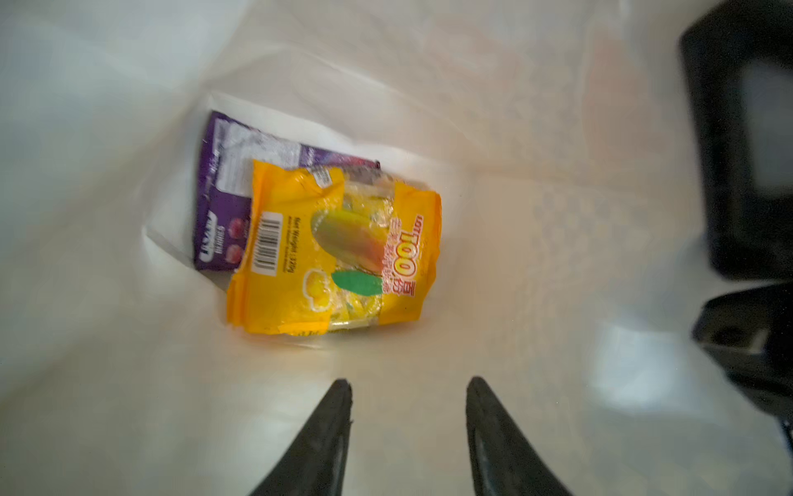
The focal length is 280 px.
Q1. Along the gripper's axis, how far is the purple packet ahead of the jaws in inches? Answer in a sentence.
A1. Along the gripper's pointing direction, the purple packet lies ahead of the fingertips by 6.4 inches.

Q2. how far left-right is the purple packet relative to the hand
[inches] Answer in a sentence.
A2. Relative to the jaws, the side-to-side position of the purple packet is 5.2 inches to the left.

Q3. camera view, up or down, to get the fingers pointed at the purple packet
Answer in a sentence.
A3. Seen from the hand camera, aiming at the purple packet calls for a shift up.

